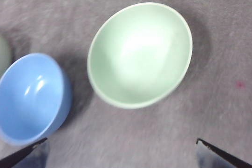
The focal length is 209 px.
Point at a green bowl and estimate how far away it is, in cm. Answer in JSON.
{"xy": [139, 55], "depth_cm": 31.7}
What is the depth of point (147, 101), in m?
0.244
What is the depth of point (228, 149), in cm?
24.9
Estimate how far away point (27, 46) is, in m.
0.420
